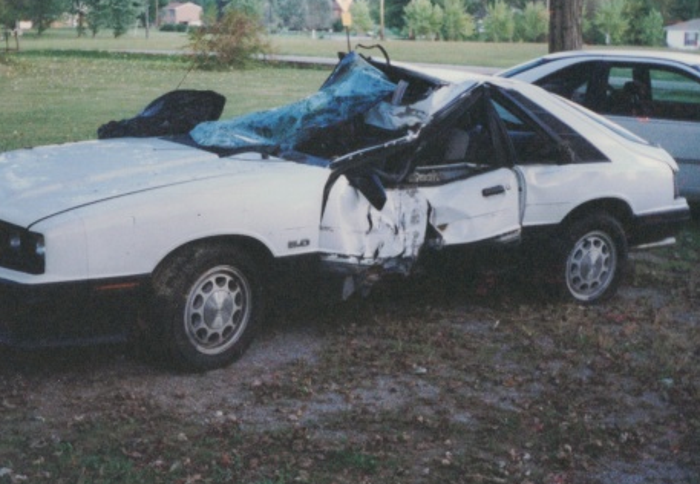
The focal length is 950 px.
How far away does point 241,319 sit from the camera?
5.17 meters

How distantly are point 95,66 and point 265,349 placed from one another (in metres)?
30.6

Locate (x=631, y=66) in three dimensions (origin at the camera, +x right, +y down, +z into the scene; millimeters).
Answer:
(2747, -1714, 9361)

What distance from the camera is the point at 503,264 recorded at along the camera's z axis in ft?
20.4

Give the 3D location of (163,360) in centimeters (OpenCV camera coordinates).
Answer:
(-99, 63, 501)

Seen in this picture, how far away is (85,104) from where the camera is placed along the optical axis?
19780mm

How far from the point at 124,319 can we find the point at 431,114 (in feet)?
7.57

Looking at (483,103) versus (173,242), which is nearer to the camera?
(173,242)

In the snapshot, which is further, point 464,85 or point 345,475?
point 464,85

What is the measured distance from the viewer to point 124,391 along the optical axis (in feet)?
16.0

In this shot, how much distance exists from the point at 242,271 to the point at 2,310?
126 centimetres

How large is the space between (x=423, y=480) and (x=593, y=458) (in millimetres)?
881

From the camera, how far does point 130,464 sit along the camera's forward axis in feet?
13.5

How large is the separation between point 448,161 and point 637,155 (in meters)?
1.64

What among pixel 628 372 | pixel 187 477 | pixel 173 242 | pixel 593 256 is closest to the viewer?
pixel 187 477

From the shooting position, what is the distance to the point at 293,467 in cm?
420

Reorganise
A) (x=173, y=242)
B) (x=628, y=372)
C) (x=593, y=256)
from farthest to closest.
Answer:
(x=593, y=256), (x=628, y=372), (x=173, y=242)

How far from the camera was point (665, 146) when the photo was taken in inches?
363

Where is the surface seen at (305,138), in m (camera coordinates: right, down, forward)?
(-0.27, -0.63, 5.78)

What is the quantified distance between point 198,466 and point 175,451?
0.60 ft

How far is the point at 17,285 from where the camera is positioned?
440cm

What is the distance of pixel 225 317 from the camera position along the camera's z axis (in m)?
5.09

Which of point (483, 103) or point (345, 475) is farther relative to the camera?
point (483, 103)
